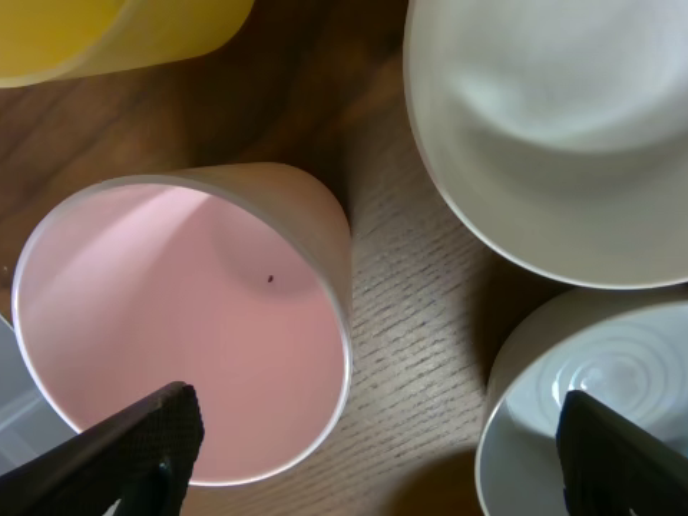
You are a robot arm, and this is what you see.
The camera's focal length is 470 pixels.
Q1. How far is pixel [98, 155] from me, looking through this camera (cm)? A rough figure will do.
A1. 18 cm.

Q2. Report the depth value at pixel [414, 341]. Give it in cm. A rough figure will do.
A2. 19 cm.

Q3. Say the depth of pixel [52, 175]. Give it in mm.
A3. 186 mm.

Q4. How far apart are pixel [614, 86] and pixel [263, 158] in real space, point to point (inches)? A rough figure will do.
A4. 5 in.

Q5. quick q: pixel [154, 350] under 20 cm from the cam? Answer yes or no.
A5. Yes.

